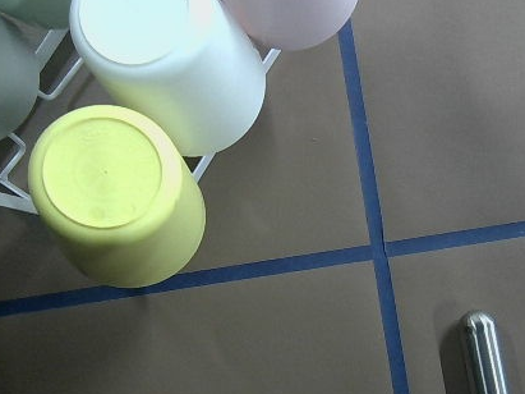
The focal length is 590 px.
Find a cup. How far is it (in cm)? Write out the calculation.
Location: (116, 193)
Opposite edges: (55, 237), (179, 154)
Size in pixels = sqrt((179 - 55)**2 + (237 - 154)**2) = 149 px
Real size ~ 5.7 cm
Depth = focal length * real size / size in pixels = 590 * 5.7 / 149 = 22.6 cm
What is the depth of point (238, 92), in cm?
27.8
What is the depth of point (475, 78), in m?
0.39
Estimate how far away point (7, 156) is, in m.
0.38
